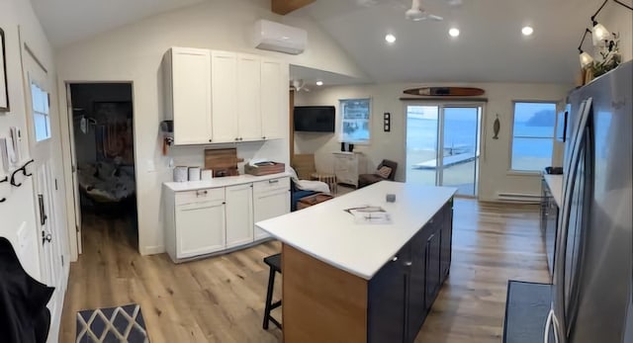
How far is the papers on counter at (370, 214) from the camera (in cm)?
284.4
